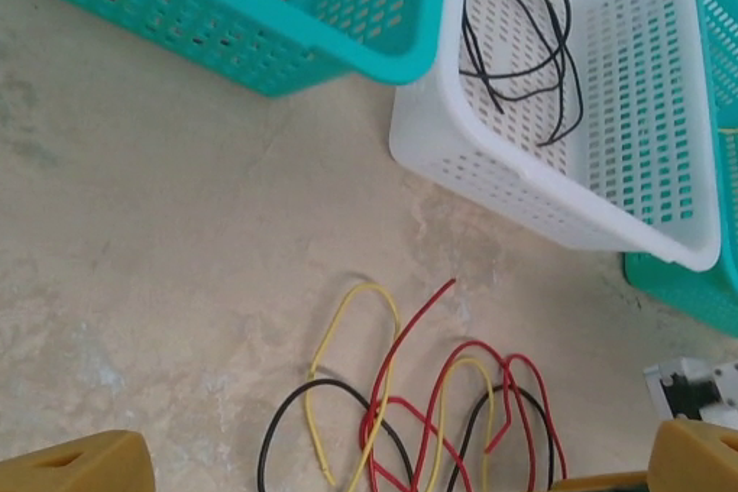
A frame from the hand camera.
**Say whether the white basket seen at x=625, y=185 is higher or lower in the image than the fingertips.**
higher

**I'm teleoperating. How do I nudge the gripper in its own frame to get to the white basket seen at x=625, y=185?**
right by 7.4 inches / down by 3.4 inches / forward by 14.3 inches

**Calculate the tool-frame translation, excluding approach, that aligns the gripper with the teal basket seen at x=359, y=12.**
left by 0.8 inches / up by 2.0 inches

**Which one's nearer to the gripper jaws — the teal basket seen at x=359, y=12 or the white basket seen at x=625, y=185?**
the teal basket

